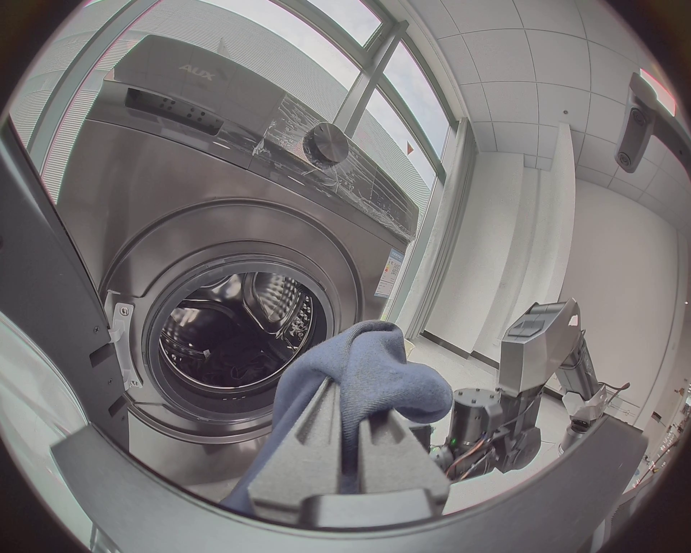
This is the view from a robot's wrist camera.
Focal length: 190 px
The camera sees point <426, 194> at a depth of 75.7 inches.
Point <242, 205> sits 7.5 inches from the camera.
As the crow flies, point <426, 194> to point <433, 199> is 4.2 inches.
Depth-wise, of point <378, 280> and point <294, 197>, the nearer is point <294, 197>.
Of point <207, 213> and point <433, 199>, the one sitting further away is point <433, 199>.
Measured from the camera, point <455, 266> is 88.5 inches away.
